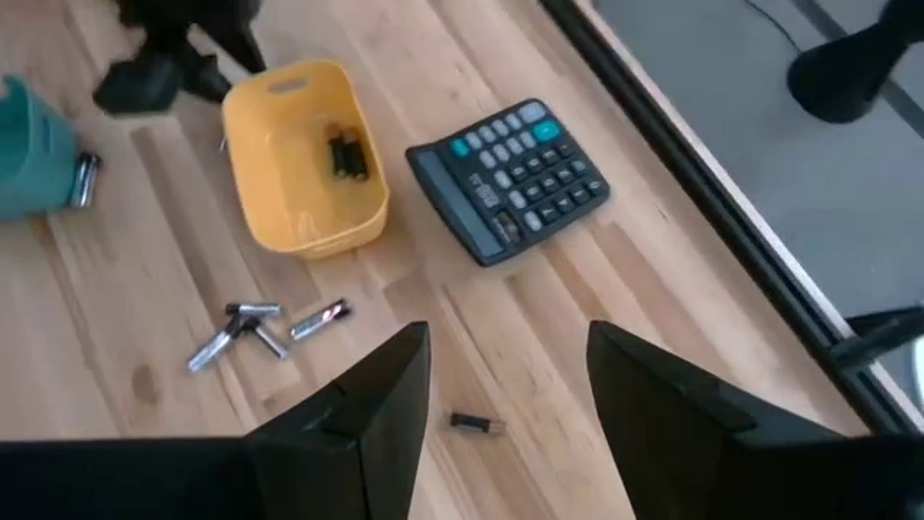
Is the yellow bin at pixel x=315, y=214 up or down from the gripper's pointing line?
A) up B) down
B)
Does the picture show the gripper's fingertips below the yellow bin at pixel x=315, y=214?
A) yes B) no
A)
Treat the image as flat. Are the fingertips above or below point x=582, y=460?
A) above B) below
A)
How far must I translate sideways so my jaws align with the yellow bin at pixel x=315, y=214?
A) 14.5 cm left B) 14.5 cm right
A)
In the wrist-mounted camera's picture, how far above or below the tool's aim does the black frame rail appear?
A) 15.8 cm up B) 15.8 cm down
B)
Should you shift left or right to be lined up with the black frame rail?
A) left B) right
B)
